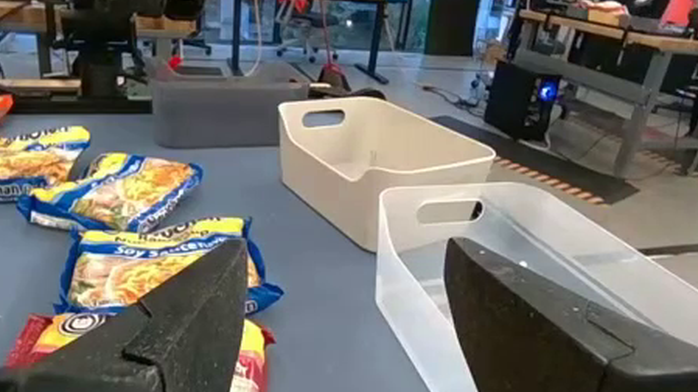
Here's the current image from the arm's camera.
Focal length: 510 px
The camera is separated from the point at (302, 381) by 28.0 centimetres.
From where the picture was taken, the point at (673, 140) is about 339.1 centimetres away.
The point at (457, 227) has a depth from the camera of 44.1 centimetres.
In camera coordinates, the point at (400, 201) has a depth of 39.0 centimetres.
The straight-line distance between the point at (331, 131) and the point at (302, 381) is 32.1 centimetres.
